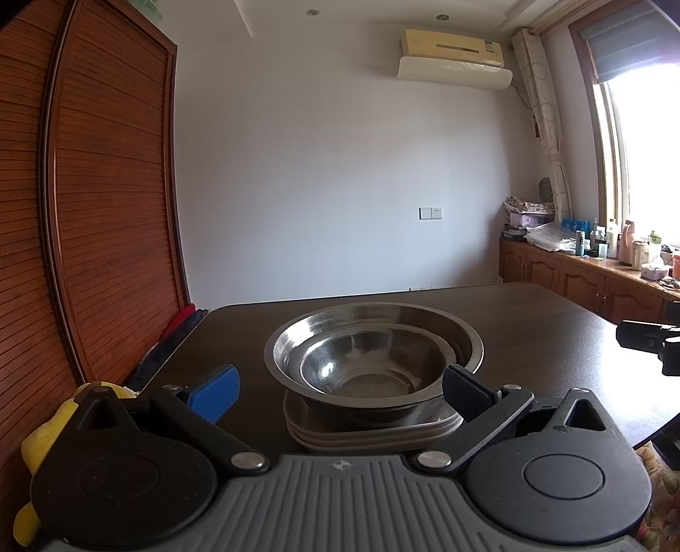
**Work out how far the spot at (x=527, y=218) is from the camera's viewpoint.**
That's 1.824 m.

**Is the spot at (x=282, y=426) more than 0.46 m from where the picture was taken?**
No.

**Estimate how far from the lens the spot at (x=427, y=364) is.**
Its depth is about 0.269 m.

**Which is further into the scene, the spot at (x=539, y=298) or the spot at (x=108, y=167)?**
The spot at (x=108, y=167) sits farther back.

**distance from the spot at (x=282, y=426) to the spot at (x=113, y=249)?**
~0.927 m

